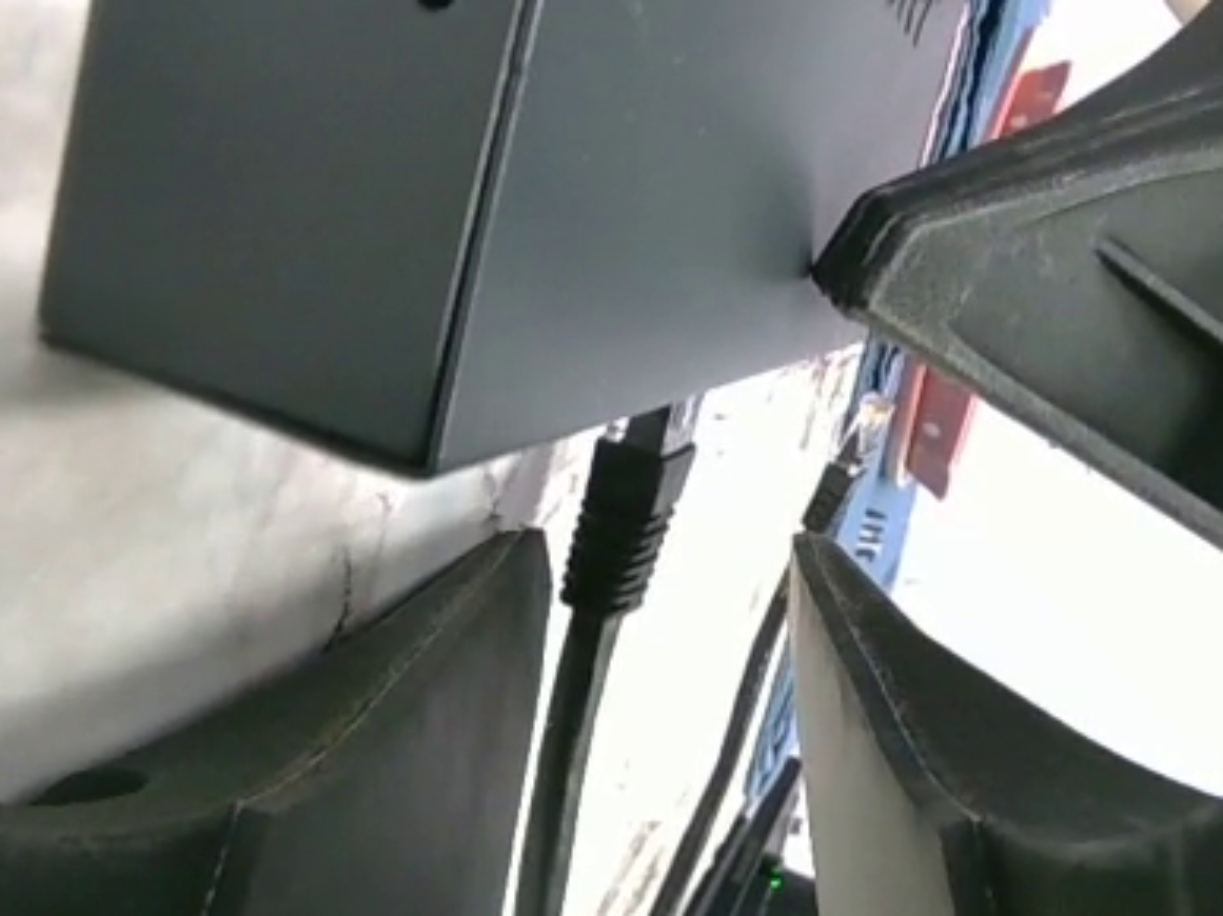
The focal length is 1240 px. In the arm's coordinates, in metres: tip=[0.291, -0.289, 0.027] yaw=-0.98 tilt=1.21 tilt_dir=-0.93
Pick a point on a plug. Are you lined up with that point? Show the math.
Plug: at (630, 488)
Where the gripper would land if it went straight down: (622, 558)
Offset right in the picture ≈ 0.004 m
Offset up in the picture ≈ 0.008 m
Picture right, in the arm's axes = (cos(yaw), sin(yaw)) = (cos(-0.98), sin(-0.98)) = (0.557, -0.830)
Picture up, in the arm's axes = (-sin(yaw), cos(yaw)) = (0.830, 0.557)
Move = offset right * picture right + offset up * picture up = 0.004 * (0.557, -0.830) + 0.008 * (0.830, 0.557) = (0.009, 0.001) m
New position = tip + move = (0.291, -0.289) + (0.009, 0.001) = (0.300, -0.288) m
Distance to move = sqrt(0.009^2 + 0.001^2) = 0.009 m
Lined up (within 0.02 m)? 0.009 < 0.02, so yes
